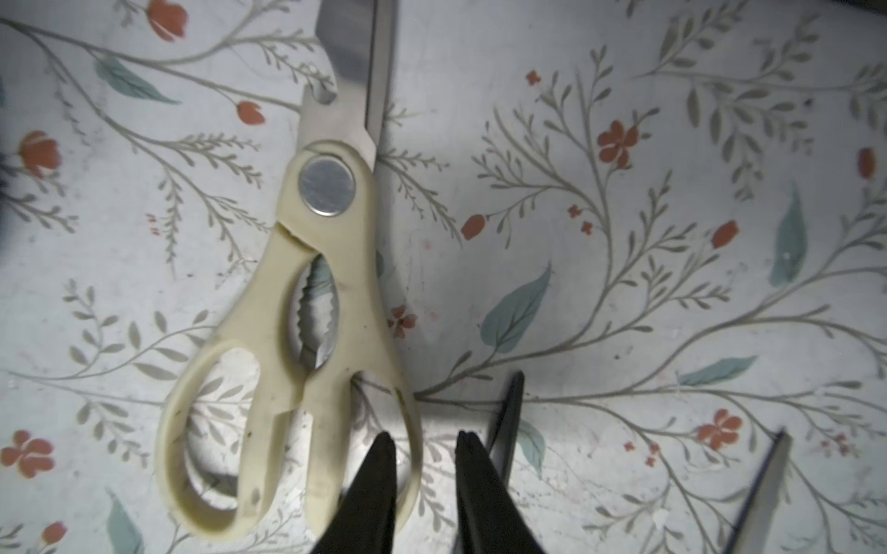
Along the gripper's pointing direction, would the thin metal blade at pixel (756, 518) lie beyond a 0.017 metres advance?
Nope
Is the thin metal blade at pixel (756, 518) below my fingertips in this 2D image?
Yep.
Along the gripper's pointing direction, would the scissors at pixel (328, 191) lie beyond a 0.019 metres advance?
Yep
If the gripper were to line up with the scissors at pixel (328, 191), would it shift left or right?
Left, as far as I can tell.
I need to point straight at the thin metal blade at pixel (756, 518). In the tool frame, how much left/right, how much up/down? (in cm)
Go 12.7 centimetres right and 4.7 centimetres down.
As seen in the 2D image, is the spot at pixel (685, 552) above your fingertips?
Nope.
